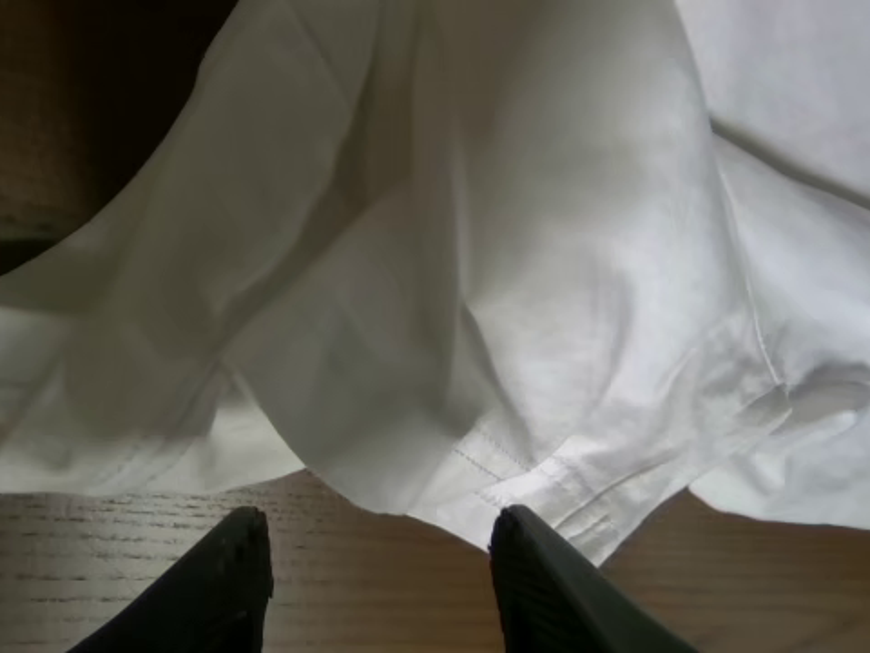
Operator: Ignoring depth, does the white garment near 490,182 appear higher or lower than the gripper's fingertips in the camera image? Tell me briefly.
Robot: The white garment near 490,182 is higher in the camera image.
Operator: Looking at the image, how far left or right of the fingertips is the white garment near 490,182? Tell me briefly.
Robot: 25 millimetres right or so.
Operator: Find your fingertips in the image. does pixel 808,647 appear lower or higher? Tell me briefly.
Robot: In the image, pixel 808,647 appears lower than the fingertips.
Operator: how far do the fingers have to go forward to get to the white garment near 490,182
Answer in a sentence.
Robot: That'd be 63 millimetres.
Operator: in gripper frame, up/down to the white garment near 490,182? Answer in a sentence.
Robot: Moving 43 millimetres up aligns it.
